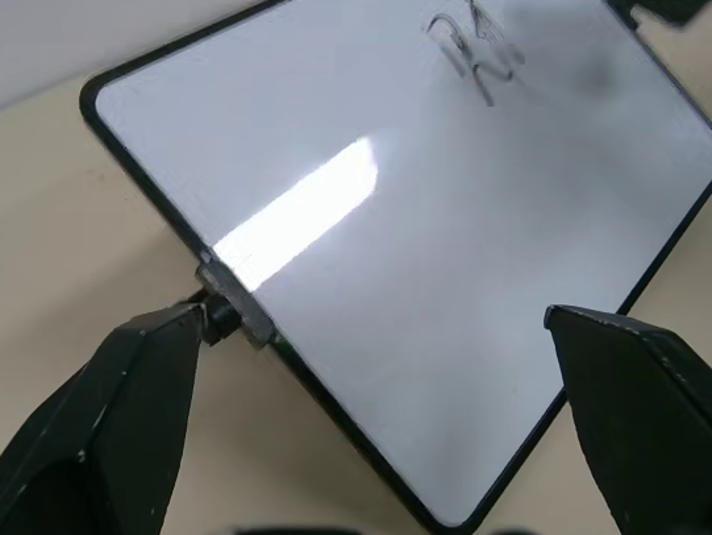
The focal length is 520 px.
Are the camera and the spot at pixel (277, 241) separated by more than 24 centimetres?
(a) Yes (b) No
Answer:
(b)
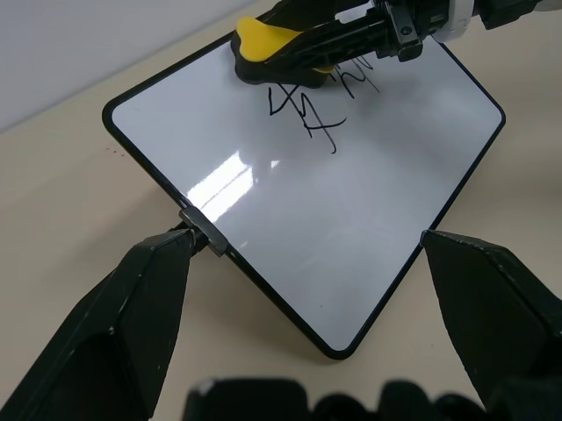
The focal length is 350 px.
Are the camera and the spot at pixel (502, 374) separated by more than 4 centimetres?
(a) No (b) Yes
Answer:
(b)
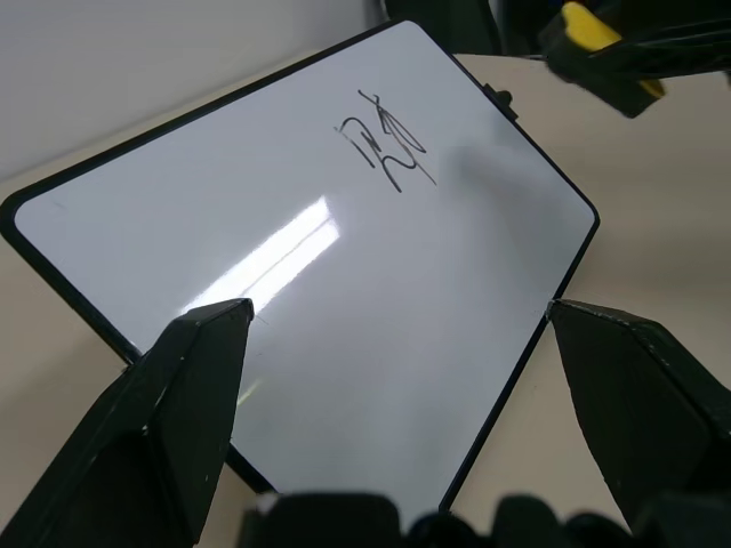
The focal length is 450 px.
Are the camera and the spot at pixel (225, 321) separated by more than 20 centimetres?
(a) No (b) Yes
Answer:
(a)
